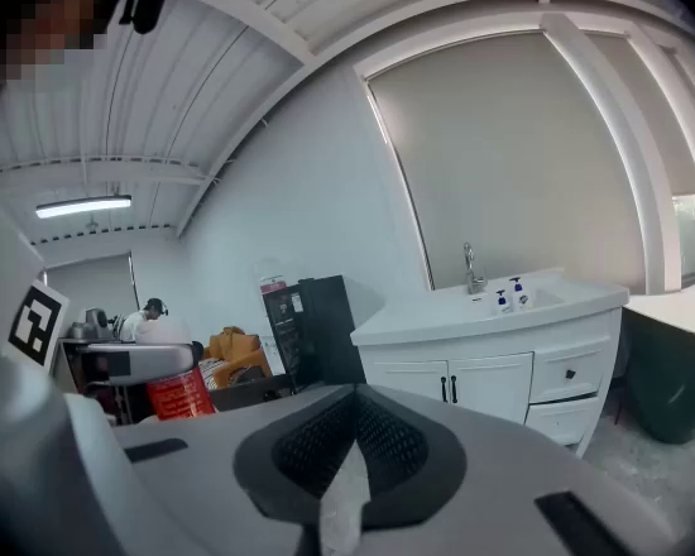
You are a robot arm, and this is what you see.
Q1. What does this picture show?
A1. A fisheye view past a grey and black gripper shows a white sink cabinet with a faucet and two pump bottles, a dark cabinet, and a person in the background on the left.

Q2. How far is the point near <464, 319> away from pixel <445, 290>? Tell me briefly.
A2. approx 468 mm

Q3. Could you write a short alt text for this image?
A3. Wide-angle view from a gripper facing a white vanity sink in a room with a ribbed metal ceiling.

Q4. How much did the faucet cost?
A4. The photo can't tell me that.

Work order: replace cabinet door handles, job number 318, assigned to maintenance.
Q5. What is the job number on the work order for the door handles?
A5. 318

